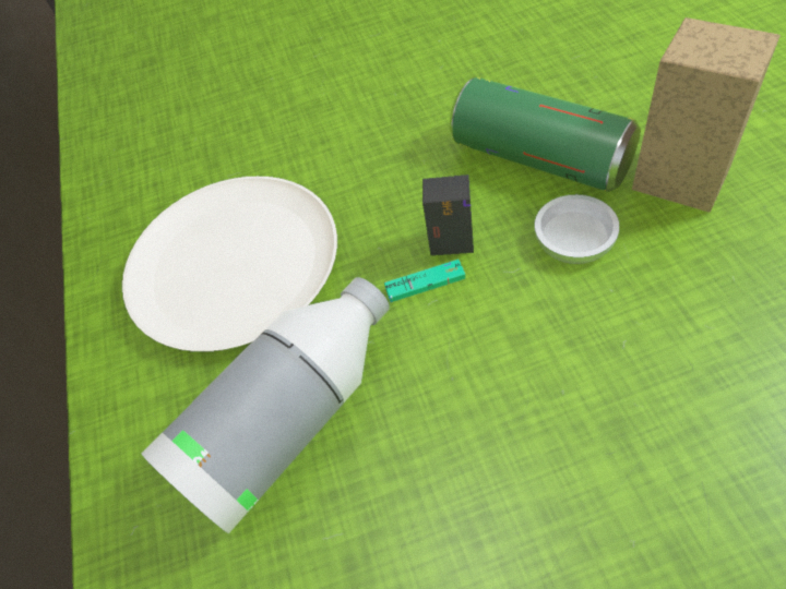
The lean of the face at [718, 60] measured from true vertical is 90°.
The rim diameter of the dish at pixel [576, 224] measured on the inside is 2 inches.
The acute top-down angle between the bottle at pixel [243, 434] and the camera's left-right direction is 51°.
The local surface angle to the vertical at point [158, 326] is 64°.
